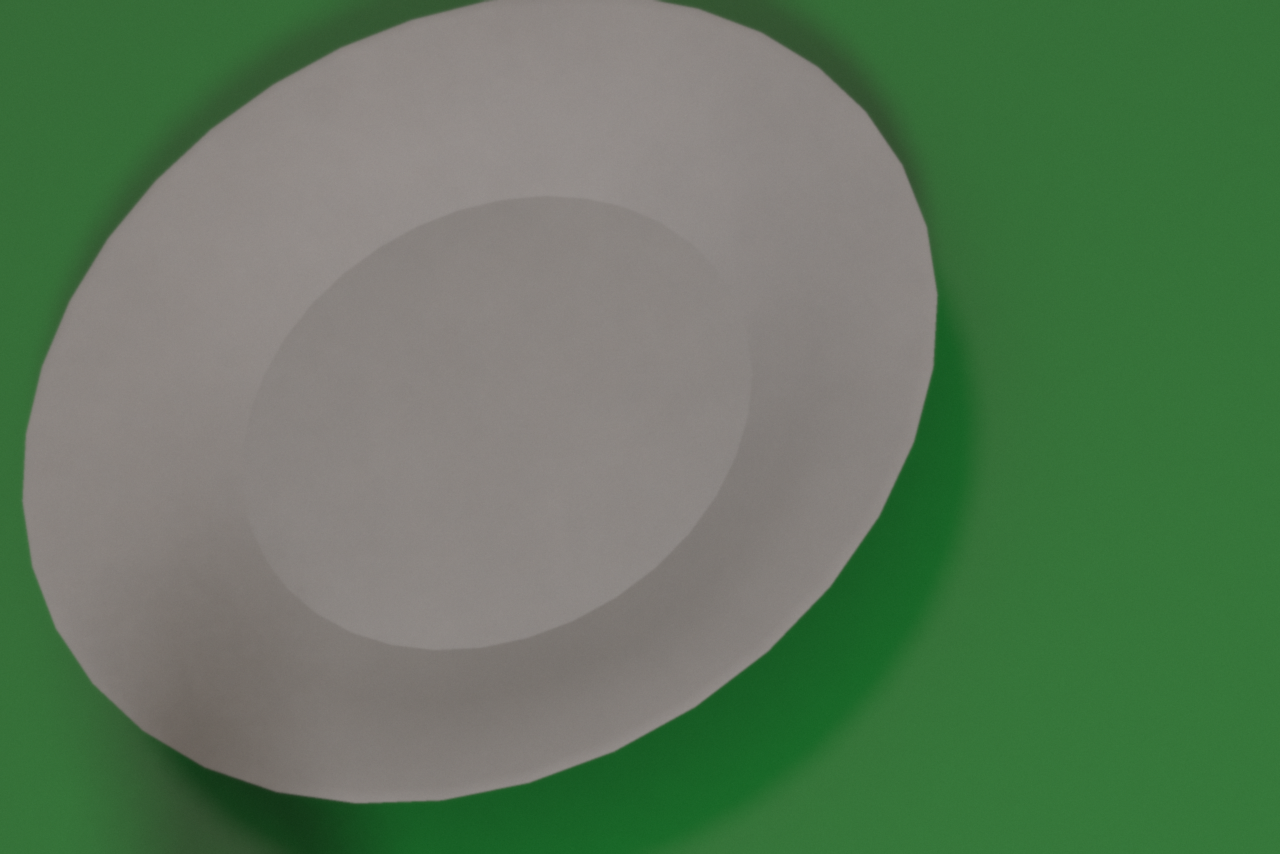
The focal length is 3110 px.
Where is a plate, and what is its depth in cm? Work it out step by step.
Pixel: (479, 398)
Edge pixels: (84, 669), (875, 127)
Apparent span = sqrt((875 - 84)^2 + (669 - 127)^2) = 959 px
Real span ≈ 20.3 cm
Depth = focal length * real span / apparent span = 3110 * 20.3 / 959 = 65.8 cm
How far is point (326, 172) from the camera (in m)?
0.719
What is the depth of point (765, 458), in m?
0.648
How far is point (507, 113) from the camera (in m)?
0.714
